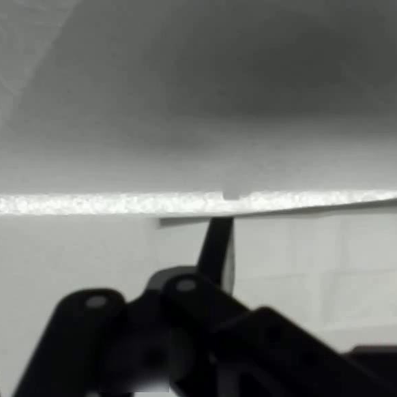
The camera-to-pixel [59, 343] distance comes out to 4 inches.
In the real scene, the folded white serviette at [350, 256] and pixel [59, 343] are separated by 5 inches, point to point.
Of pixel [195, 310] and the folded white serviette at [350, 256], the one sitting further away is the folded white serviette at [350, 256].
